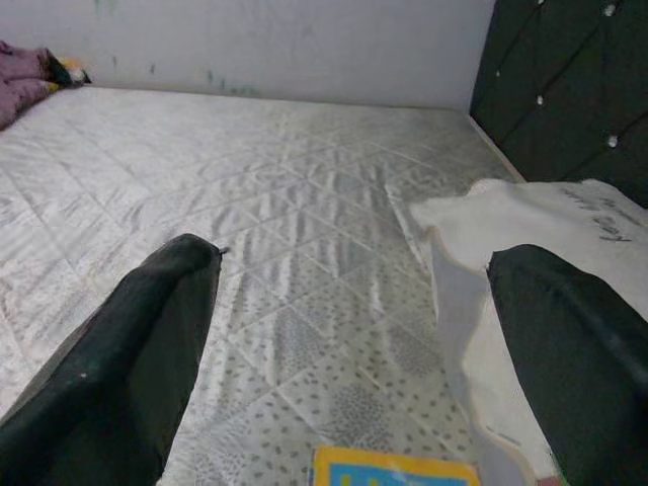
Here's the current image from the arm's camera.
How far would I have to move to get from the point at (93, 130) to the point at (302, 37) in a straight line, in centimetres? Roughly is fine. Just the number. Answer: 65
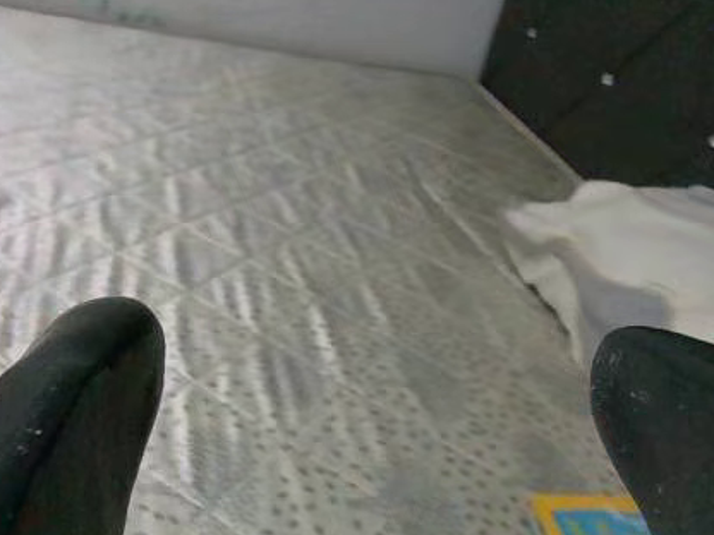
How far would I have to move to get from the point at (4, 324) to the point at (83, 143) in a straight line, in centimetres? Roughly is fine. Just the number. Answer: 38
